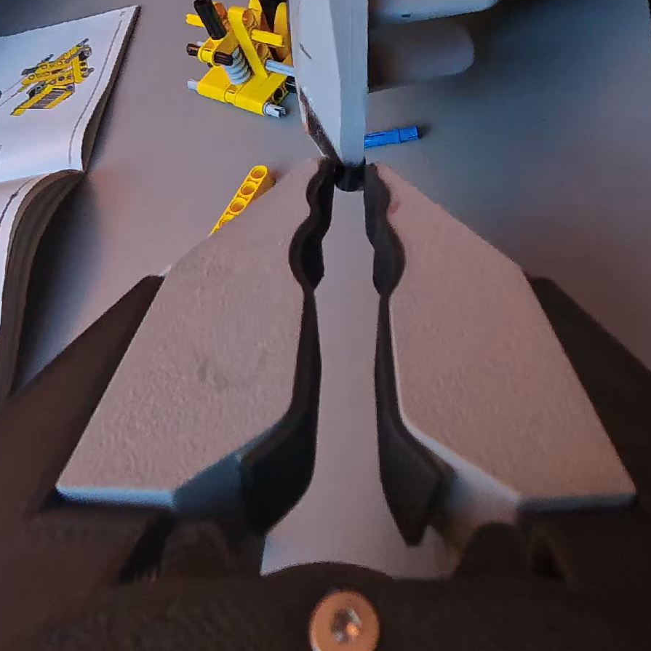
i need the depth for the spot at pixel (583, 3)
21.9 centimeters
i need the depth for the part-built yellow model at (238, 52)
23.1 centimeters
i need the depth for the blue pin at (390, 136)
21.4 centimeters
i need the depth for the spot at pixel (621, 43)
20.6 centimeters
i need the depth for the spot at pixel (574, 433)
7.3 centimeters
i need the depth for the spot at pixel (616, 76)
20.1 centimeters
